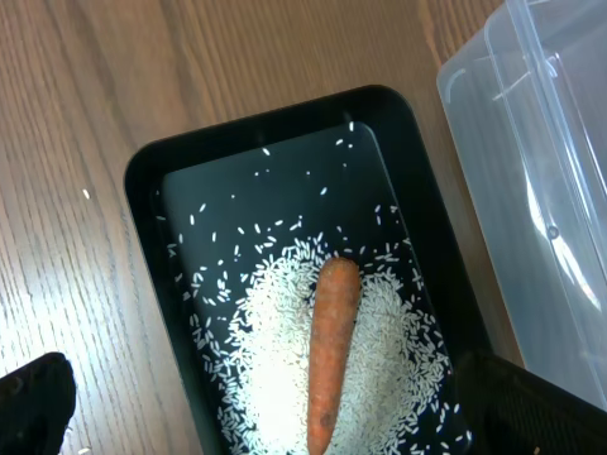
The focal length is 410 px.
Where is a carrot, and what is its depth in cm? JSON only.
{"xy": [339, 278], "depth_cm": 26.0}
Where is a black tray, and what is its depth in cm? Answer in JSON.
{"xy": [206, 164], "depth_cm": 28.1}
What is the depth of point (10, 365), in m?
0.26
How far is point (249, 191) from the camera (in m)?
0.28
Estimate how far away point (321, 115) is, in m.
0.28
